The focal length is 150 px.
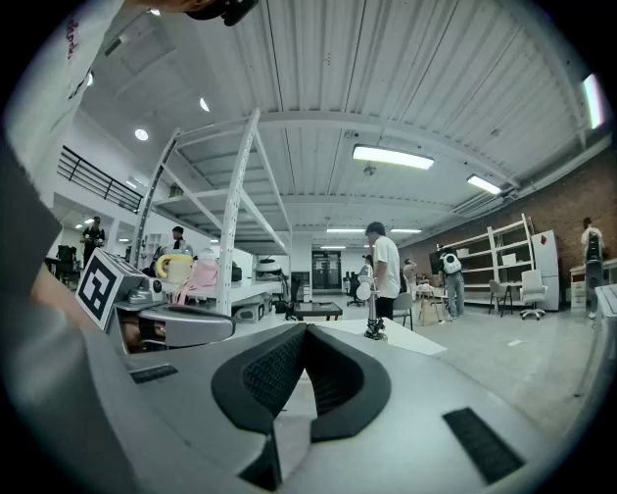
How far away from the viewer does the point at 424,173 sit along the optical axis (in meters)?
2.273

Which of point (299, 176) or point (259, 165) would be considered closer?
point (259, 165)

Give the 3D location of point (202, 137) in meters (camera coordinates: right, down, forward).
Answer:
(-0.654, -0.675, 0.667)

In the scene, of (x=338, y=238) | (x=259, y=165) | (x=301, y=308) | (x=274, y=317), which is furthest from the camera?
(x=338, y=238)

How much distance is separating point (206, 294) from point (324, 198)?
123.26 inches

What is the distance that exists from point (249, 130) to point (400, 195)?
11.892ft

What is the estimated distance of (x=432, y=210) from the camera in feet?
10.731

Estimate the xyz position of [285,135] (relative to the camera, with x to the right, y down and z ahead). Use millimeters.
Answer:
(-310, -1509, 1713)

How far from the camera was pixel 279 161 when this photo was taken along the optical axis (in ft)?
7.208

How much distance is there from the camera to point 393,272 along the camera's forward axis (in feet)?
4.836

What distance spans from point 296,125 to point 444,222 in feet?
18.576

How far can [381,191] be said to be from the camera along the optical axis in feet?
9.974

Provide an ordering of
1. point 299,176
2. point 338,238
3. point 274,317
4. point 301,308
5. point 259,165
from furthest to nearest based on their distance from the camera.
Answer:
point 338,238
point 299,176
point 301,308
point 274,317
point 259,165

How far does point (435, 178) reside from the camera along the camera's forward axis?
2.347 meters

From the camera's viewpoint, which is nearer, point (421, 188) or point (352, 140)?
point (352, 140)

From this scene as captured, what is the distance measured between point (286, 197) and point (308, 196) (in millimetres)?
487

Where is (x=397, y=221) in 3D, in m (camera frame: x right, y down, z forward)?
(3.070, -0.901, 4.639)

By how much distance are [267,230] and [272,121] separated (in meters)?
1.298

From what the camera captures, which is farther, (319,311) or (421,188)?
(421,188)

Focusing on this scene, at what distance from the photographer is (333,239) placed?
517.2cm

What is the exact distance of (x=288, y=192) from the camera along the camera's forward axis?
313.4 centimetres

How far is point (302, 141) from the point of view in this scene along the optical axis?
182.7cm

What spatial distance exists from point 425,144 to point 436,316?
3555 millimetres
